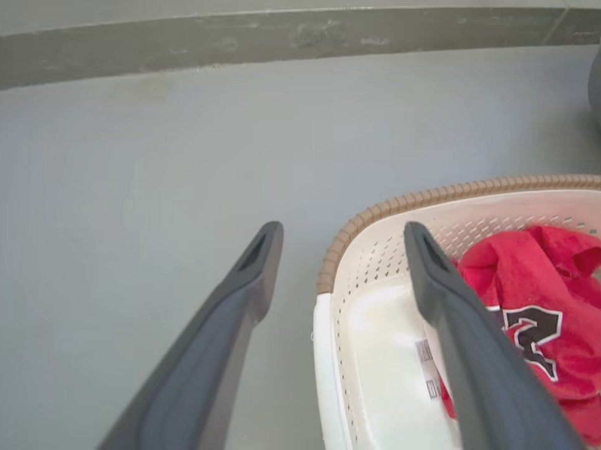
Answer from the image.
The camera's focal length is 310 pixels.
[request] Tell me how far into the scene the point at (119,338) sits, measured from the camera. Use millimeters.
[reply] 321 millimeters.
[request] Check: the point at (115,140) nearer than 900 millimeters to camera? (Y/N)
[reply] Y.
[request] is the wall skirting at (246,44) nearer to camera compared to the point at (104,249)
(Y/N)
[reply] N.
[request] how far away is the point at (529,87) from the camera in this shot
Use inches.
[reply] 18.4 inches.
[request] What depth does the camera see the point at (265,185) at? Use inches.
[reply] 15.4 inches.
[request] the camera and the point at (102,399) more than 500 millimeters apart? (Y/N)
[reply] N.
